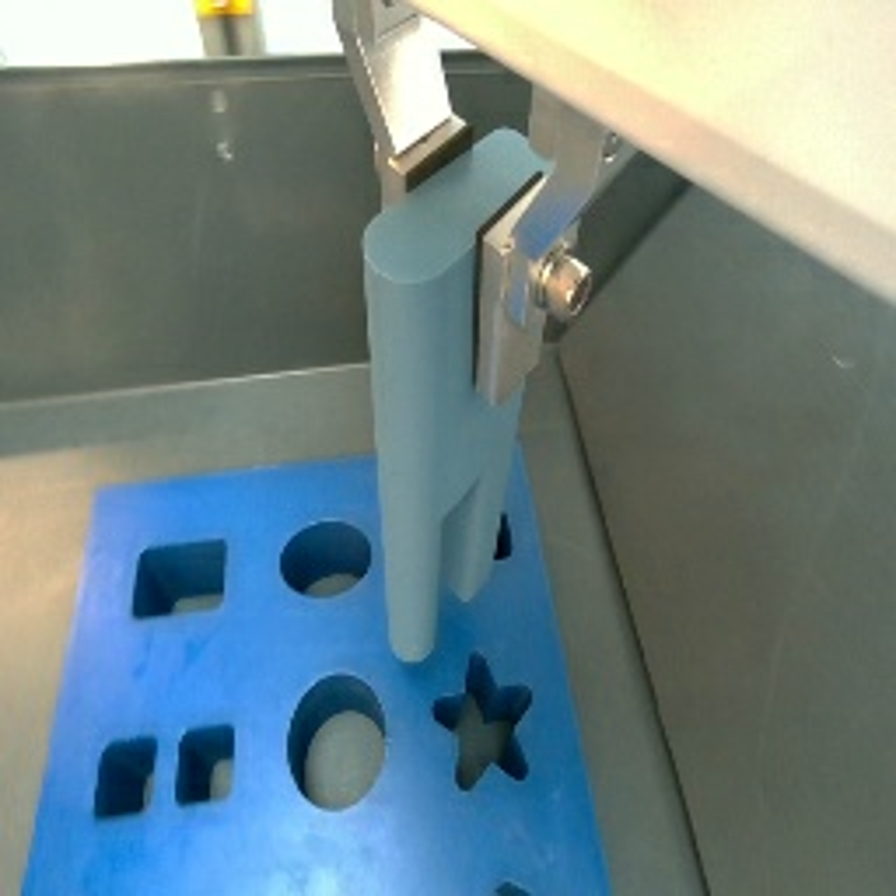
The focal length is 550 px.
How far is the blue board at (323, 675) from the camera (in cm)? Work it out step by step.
Real size ≈ 23.1 cm
Edges: (64, 675), (565, 675)
Size in pixels = 565 - 64 = 501 px
Distance from the camera = focal length * real size / size in pixels = 550 * 23.1 / 501 = 25.4 cm
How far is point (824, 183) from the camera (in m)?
0.060
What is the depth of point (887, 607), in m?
0.237
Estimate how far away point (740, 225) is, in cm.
32.6
